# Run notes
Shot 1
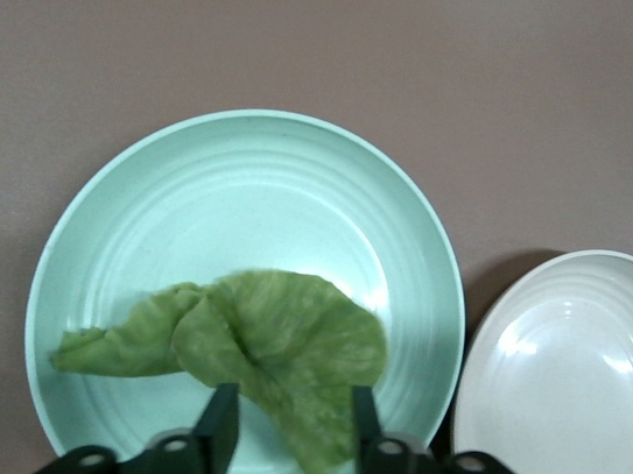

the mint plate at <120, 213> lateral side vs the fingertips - Left
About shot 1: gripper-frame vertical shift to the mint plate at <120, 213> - Up by 7.6 cm
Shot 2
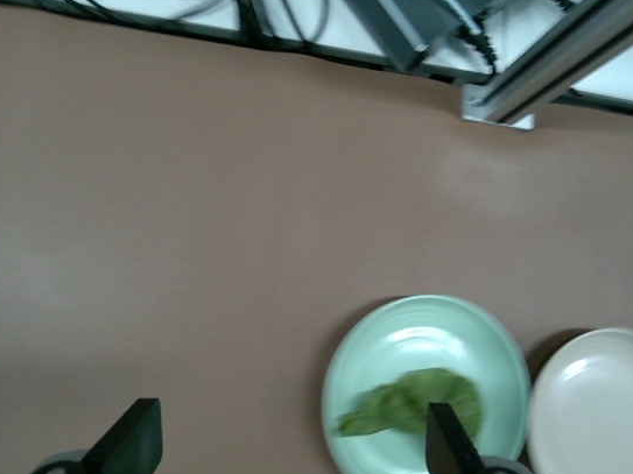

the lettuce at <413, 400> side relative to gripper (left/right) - Right
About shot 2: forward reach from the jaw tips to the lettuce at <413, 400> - 24.9 cm
